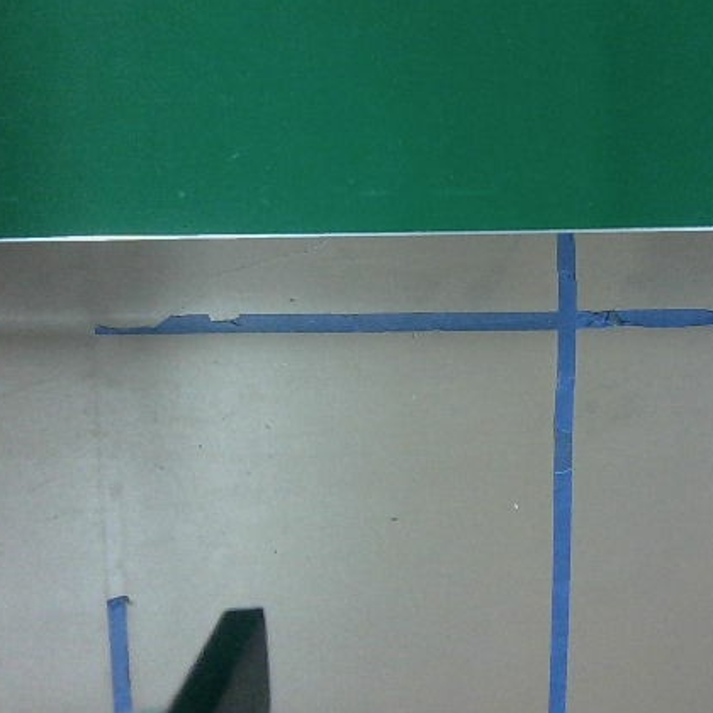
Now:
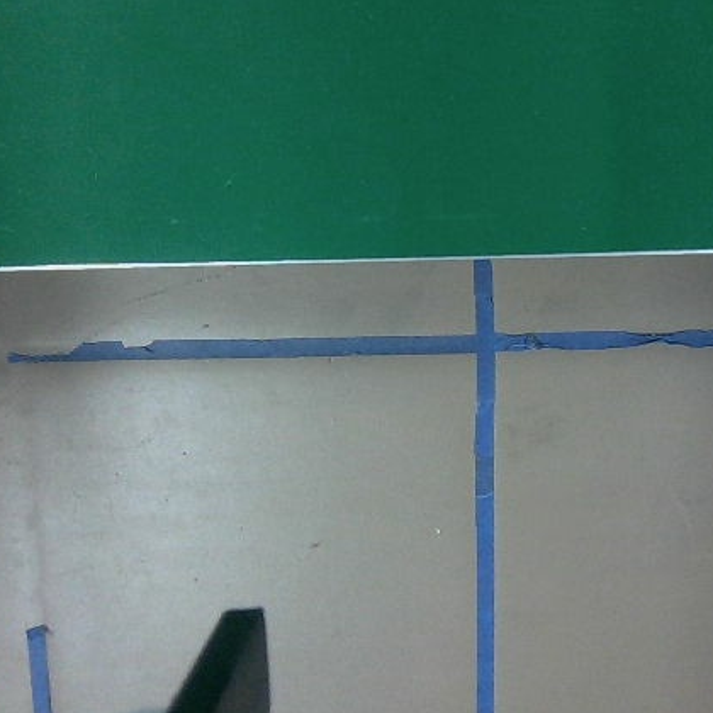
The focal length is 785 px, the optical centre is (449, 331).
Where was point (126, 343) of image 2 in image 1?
[213, 317]
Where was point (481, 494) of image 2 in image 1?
[559, 470]
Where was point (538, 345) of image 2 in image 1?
[619, 322]
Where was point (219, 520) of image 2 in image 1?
[300, 493]
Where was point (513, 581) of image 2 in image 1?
[588, 556]
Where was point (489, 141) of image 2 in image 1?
[592, 115]
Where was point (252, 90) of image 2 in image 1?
[359, 62]
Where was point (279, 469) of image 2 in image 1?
[360, 443]
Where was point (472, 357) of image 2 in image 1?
[554, 334]
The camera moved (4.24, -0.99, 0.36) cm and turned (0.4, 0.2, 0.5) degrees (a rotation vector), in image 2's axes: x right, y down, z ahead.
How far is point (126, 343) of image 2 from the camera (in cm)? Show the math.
Same point in image 1: (213, 317)
Lens distortion: small
With the camera's turn undone = (213, 317) rotated by (-0.4, -0.2, -0.5) degrees = (210, 325)
Disparity in x = 210 - 126 = 84 px
Pixels from centre = 210 - 449 = -239 px
Depth = (focal length × move right - pixels from centre × move ahead) / disparity = (785 × 4.24 - (-239) × 0.36) / 84 = (3328.4 - (-86.04)) / 84 = 3414.44 / 84 = 40.6 cm
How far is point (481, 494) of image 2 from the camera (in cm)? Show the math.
Same point in image 1: (559, 470)
Lens distortion: small
With the camera's turn undone = (559, 470) rotated by (-0.4, -0.2, -0.5) degrees = (558, 475)
Disparity in x = 558 - 481 = 77 px
Pixels from centre = 558 - 449 = 109 px
Depth = (focal length × move right - pixels from centre × move ahead) / disparity = (785 × 4.24 - 109 × 0.36) / 77 = (3328.4 - 39.24) / 77 = 3289.16 / 77 = 42.7 cm
